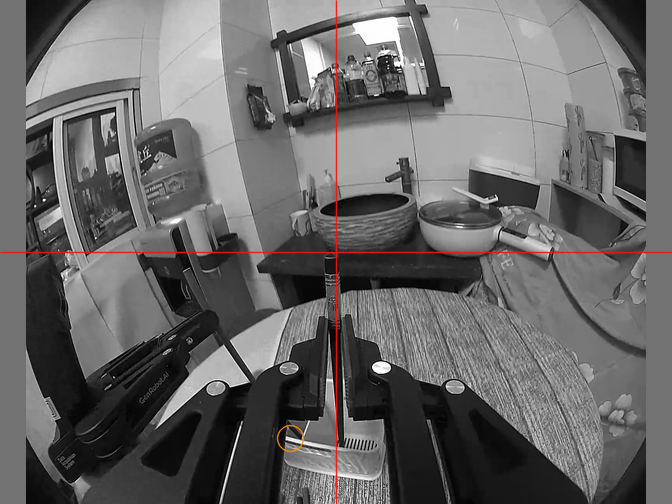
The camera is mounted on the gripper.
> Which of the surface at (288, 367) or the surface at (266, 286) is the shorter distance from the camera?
surface at (288, 367)
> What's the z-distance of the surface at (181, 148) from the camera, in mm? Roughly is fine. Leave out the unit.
692
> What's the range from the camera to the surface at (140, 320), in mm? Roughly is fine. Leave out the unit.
793
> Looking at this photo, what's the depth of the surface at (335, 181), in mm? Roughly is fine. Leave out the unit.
1118
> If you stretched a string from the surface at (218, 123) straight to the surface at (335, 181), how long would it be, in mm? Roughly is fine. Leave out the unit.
614
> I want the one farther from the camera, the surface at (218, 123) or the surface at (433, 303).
surface at (218, 123)
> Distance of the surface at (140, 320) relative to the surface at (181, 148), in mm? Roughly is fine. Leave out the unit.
771
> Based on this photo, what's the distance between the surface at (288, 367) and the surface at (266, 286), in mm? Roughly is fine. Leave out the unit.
1001
